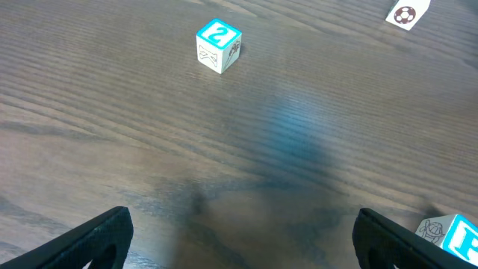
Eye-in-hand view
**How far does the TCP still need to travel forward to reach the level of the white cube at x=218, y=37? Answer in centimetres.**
15.1

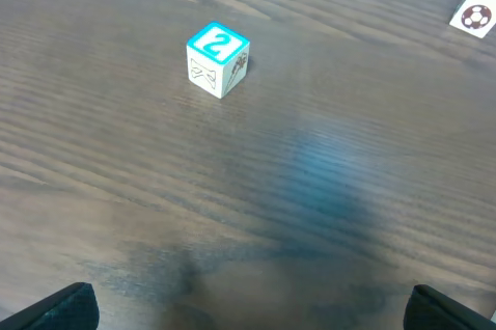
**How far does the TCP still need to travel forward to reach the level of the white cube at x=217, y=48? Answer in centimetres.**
15.1

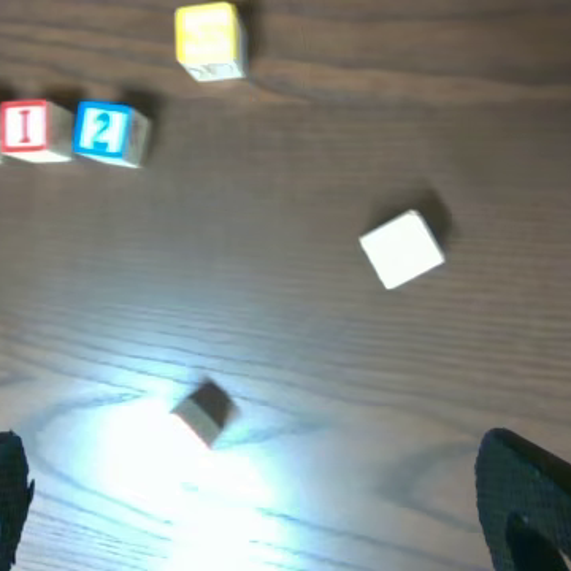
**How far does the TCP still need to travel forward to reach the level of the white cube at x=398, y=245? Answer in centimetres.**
17.1

